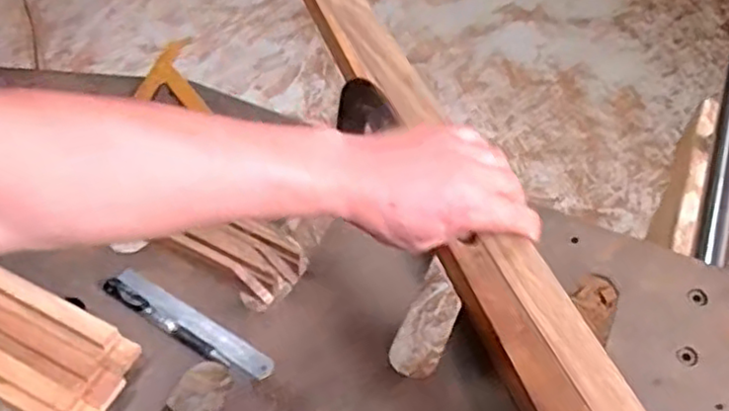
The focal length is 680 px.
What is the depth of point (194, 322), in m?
0.59
